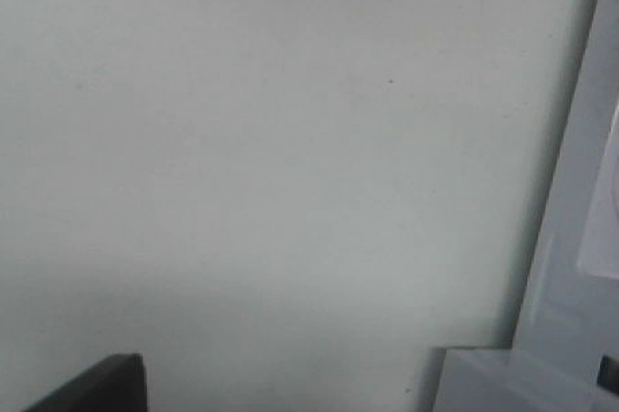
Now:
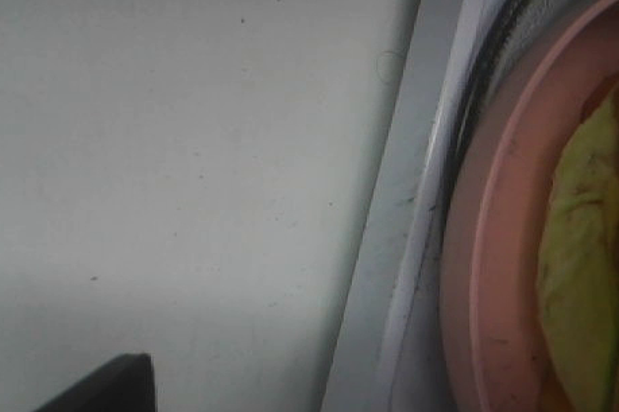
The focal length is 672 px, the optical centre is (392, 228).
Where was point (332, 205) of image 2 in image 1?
[550, 36]
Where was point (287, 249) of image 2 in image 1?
[517, 70]
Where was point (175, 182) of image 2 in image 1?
[441, 9]
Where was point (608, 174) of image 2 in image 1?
out of view
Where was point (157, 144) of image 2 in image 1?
out of view
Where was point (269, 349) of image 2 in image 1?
[501, 151]
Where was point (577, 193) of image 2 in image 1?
out of view
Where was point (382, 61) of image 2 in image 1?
out of view
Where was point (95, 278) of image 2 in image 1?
[387, 80]
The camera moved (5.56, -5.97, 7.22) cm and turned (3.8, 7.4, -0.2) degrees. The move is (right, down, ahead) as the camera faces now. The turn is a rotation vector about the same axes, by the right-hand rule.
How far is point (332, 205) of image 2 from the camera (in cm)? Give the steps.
Match in image 1: (550, 36)
Lens distortion: small
With the camera's turn undone = (550, 36) rotated by (-3.8, -7.4, 0.2) degrees = (459, 87)
Parallax in x = 459 - 332 = 127 px
Pixels from centre = 459 - 392 = 67 px
Depth = (focal length × move right - pixels from centre × move ahead) / parallax = (672 × 5.56 - 67 × 7.22) / 127 = (3736.32 - 483.74) / 127 = 3252.58 / 127 = 25.6 cm
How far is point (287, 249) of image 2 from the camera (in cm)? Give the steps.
Match in image 1: (517, 70)
Lens distortion: small
With the camera's turn undone = (517, 70) rotated by (-3.8, -7.4, 0.2) degrees = (428, 119)
Parallax in x = 428 - 287 = 141 px
Pixels from centre = 428 - 392 = 36 px
Depth = (focal length × move right - pixels from centre × move ahead) / parallax = (672 × 5.56 - 36 × 7.22) / 141 = (3736.32 - 259.92) / 141 = 3476.4 / 141 = 24.7 cm
